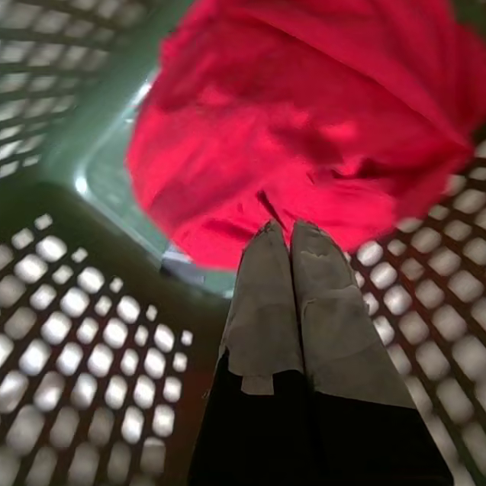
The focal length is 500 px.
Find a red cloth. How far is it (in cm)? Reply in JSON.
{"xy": [327, 88], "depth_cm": 32.8}
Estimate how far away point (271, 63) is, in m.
0.326
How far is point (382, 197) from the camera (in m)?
0.349
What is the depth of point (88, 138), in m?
0.384
